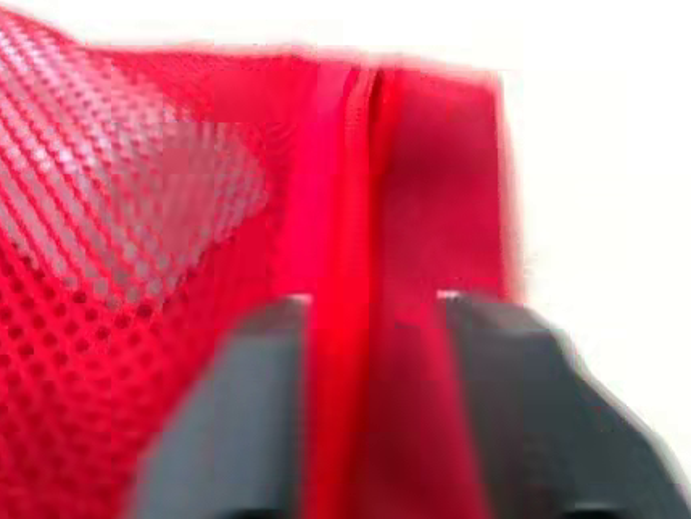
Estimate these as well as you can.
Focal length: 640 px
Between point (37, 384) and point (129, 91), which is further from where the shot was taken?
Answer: Point (129, 91).
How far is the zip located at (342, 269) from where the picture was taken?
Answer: Approximately 116 millimeters.
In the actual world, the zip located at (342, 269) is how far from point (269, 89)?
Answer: Approximately 56 millimeters.
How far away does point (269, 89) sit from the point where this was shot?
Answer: Approximately 149 millimeters.
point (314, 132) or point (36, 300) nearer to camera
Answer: Point (36, 300).
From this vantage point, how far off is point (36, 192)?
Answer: Approximately 126 millimeters.
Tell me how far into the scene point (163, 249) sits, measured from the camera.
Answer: Approximately 124 millimeters.
